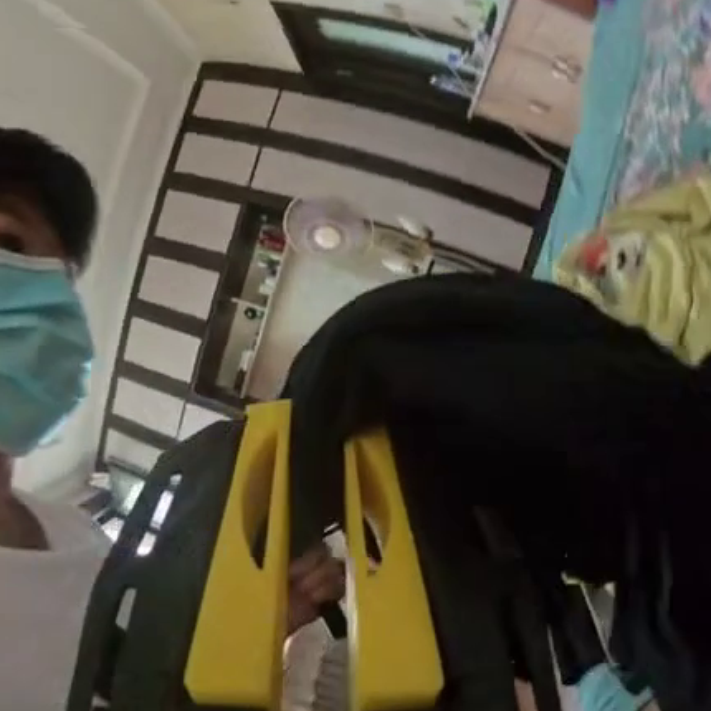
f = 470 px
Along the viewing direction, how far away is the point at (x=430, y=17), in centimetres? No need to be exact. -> 258 centimetres
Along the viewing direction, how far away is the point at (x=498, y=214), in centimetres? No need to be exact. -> 394 centimetres
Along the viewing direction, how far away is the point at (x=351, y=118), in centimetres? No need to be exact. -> 398 centimetres
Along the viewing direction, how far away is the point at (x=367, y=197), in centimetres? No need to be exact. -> 404 centimetres
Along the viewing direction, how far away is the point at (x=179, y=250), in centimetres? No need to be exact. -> 433 centimetres
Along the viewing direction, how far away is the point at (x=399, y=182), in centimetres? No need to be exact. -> 400 centimetres
